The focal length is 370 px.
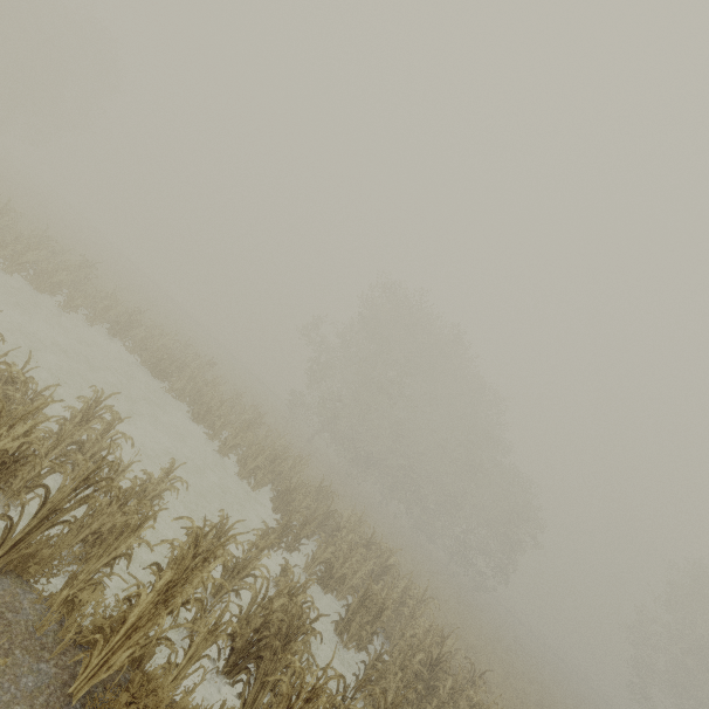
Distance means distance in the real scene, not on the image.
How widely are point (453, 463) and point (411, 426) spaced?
18.2 ft

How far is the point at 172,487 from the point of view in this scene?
8223 millimetres

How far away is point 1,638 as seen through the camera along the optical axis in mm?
3790

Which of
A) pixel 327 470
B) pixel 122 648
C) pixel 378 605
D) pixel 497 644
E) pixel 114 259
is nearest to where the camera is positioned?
pixel 122 648

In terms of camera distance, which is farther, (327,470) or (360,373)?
(360,373)

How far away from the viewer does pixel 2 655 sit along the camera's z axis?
12.1ft

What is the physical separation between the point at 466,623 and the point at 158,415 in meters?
20.8

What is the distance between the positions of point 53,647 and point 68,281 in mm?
15113

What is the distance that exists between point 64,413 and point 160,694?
330 inches

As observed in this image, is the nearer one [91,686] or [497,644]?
[91,686]

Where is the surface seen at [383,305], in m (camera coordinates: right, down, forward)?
(2.44, -4.04, 31.53)

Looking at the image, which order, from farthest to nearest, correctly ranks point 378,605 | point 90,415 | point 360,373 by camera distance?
1. point 360,373
2. point 378,605
3. point 90,415

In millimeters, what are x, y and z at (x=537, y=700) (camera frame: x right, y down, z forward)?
(9463, 17857, 19346)

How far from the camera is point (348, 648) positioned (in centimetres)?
954

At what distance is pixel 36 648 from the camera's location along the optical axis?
3959 mm

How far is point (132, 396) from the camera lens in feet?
47.9

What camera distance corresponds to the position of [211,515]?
37.0ft

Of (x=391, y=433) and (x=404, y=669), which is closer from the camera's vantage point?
(x=404, y=669)

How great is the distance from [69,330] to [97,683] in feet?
47.6
